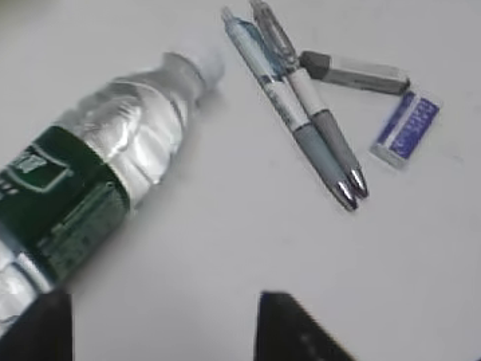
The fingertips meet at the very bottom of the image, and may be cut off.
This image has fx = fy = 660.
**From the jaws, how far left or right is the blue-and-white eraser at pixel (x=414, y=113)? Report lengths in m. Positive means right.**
0.152

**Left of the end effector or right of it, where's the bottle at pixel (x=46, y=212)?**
left

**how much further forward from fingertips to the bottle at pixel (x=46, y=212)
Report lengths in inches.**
6.2

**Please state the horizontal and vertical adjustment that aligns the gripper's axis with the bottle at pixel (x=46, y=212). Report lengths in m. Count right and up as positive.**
-0.048, -0.047

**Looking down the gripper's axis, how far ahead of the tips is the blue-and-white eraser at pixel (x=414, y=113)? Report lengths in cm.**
27.6

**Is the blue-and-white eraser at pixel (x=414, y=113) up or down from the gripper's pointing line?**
down

